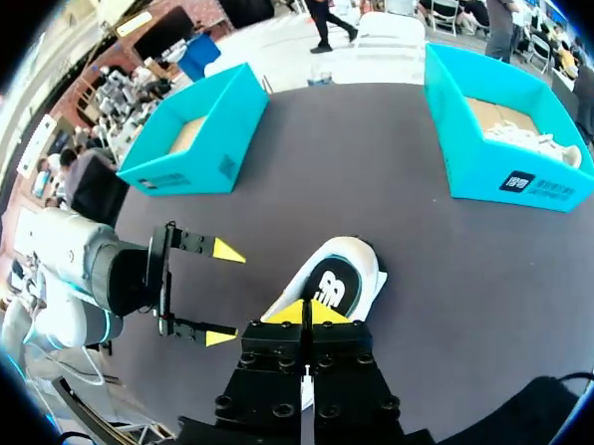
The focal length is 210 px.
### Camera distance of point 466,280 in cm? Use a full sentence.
Point 466,280 appears at a camera distance of 22.3 cm.

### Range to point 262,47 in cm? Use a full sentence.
Judging by eye, point 262,47 is 273.0 cm from the camera.

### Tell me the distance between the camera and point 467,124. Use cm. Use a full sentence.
The estimated depth of point 467,124 from the camera is 18.0 cm.

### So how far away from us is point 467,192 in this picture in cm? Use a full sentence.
From where the picture was taken, point 467,192 is about 24.5 cm away.

